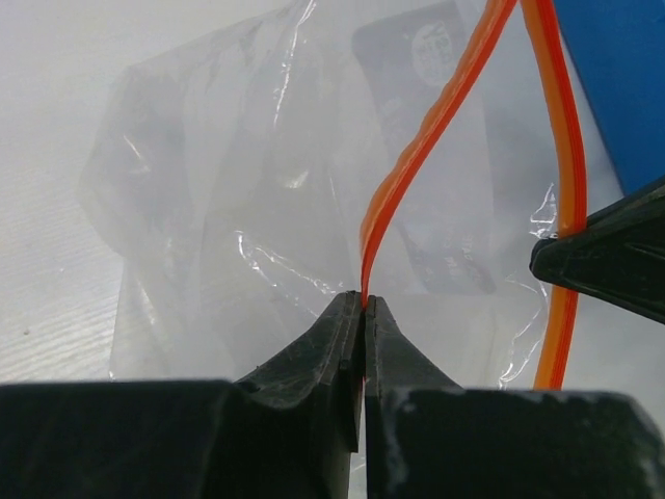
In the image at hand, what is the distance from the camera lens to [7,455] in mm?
33

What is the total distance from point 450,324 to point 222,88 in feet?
0.834

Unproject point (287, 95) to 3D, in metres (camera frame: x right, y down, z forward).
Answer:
(-0.034, -0.121, 0.359)

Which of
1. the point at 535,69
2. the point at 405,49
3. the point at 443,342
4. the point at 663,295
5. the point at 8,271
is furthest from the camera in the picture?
the point at 535,69

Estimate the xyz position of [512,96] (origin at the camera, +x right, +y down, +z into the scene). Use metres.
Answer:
(0.171, -0.146, 0.413)

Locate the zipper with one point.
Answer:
(421,156)

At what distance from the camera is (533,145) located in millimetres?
410

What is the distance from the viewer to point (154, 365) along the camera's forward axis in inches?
12.03

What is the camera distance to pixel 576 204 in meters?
0.173

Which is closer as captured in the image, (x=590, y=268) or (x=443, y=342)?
(x=590, y=268)

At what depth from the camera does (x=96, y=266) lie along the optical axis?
1.009ft

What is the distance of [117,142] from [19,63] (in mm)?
77

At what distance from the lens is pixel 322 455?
0.065 meters

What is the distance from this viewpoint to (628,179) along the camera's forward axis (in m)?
0.410

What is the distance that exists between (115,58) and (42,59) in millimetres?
44

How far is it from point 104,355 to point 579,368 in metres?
0.377

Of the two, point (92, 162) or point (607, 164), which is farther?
point (607, 164)

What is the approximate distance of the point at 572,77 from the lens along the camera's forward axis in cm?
43.4
